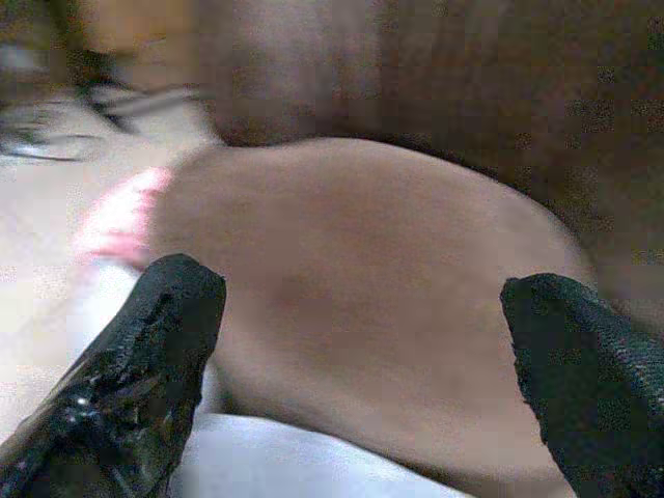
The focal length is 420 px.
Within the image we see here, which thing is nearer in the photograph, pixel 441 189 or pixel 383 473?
pixel 383 473

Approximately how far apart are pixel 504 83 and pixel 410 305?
410mm

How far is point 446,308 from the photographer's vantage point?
44.7cm

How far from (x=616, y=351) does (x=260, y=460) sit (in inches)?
14.86

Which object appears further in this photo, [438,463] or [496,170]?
[496,170]

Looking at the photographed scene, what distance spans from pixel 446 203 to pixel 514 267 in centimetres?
14.1

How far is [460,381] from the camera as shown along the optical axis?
15.70 inches

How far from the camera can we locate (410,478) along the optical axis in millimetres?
363

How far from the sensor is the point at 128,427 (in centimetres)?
5.9

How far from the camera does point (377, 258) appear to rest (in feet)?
1.622

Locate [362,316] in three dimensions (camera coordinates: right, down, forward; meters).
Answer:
(0.033, 0.075, 0.439)

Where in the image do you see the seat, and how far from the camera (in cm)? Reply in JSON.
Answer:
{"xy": [354, 291], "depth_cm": 46.0}

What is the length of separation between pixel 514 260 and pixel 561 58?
30.5 centimetres

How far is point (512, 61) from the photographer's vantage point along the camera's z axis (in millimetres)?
632

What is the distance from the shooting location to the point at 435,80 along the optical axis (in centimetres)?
70.1

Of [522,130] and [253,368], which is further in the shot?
[522,130]

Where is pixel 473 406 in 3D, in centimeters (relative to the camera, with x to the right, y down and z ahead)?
(13.2, 14.9, 38.8)

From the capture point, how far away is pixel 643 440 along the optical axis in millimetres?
60
